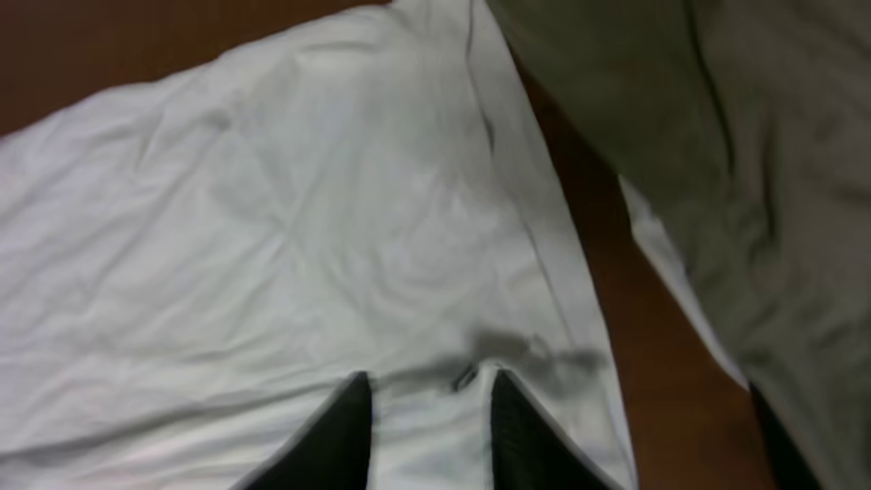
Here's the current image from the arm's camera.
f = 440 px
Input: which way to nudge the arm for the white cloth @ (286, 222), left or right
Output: For the white cloth @ (286, 222), it's left.
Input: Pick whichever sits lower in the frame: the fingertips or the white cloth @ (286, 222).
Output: In the frame, the fingertips appear lower than the white cloth @ (286, 222).
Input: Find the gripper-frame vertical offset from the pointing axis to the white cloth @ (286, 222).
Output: It's 4 cm down.
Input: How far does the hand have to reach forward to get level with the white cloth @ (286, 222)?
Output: Roughly 20 cm.
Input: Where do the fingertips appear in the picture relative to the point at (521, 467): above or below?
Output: The fingertips appear above the point at (521, 467) in the picture.
